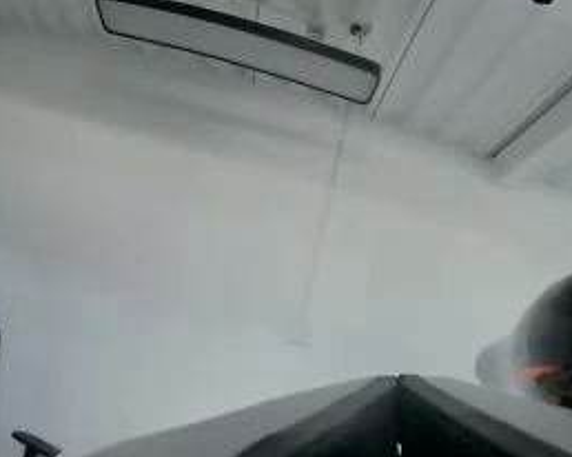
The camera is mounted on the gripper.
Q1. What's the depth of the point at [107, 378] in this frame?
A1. about 1.41 metres

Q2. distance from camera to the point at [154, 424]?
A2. about 1.34 metres

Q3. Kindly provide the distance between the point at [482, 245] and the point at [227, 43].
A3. about 1.70 metres

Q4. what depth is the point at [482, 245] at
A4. about 1.73 metres

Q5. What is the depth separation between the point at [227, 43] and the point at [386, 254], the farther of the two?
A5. about 0.35 metres

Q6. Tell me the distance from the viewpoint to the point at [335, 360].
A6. about 1.46 metres

